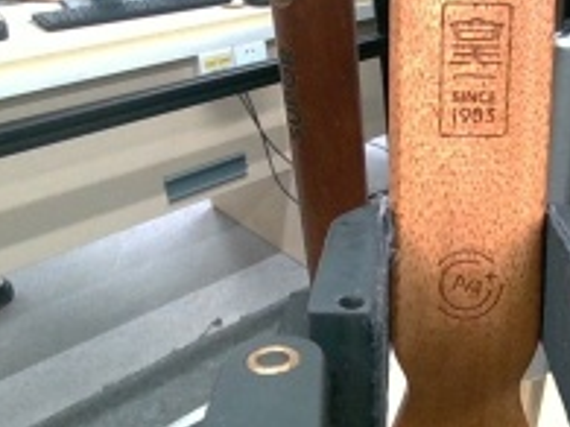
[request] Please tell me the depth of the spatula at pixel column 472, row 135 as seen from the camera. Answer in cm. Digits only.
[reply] 9.3
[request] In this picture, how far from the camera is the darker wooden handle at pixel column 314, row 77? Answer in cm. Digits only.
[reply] 13.6
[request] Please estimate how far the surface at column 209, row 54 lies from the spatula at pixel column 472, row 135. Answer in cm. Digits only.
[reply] 138.8
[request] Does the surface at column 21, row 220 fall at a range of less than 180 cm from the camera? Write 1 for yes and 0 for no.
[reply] 1
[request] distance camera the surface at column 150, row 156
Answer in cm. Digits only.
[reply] 146.6
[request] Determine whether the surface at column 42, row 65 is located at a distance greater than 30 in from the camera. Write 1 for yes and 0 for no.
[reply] 1
